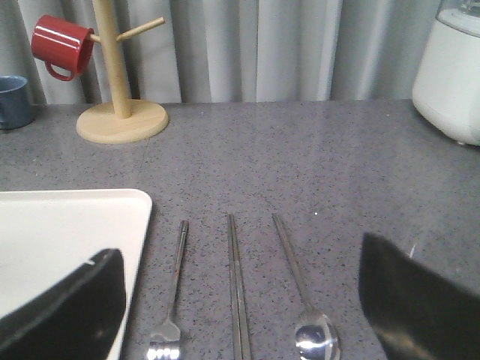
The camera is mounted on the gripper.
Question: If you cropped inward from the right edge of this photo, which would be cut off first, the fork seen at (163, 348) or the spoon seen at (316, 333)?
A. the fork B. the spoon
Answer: B. the spoon

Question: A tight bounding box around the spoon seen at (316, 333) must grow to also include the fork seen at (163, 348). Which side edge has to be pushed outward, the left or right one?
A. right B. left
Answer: B. left

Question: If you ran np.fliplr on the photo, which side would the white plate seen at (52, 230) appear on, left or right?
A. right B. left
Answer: A. right

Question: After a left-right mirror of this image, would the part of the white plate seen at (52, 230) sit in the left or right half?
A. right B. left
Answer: A. right

